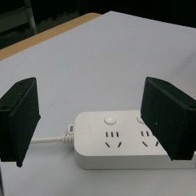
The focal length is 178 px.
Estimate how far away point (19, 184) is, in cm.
21.0
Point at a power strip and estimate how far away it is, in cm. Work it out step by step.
Pixel: (117, 138)
Opposite edges: (136, 110), (136, 168)
Span in the image = 168 - 110 = 58 px
True span ≈ 7.4 cm
Distance from the camera = focal length · true span / span in the image = 178 · 7.4 / 58 = 22.7 cm
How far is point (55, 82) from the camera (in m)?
0.354
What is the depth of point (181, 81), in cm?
33.0
